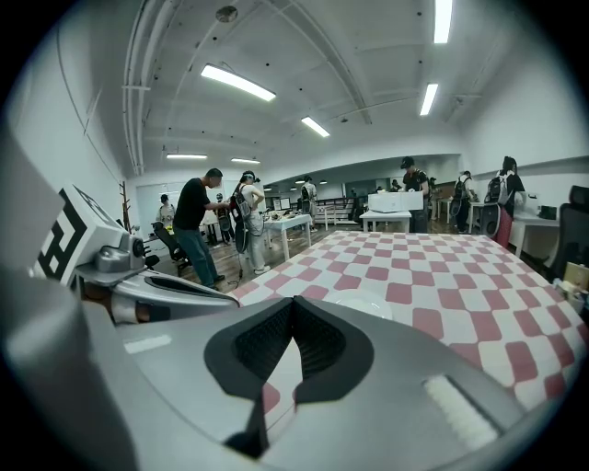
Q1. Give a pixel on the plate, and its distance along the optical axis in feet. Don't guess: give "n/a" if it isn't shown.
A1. [363, 302], 0.9 feet

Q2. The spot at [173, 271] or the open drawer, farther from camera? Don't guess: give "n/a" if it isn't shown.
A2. n/a

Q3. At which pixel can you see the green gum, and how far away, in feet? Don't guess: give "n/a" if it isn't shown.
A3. n/a

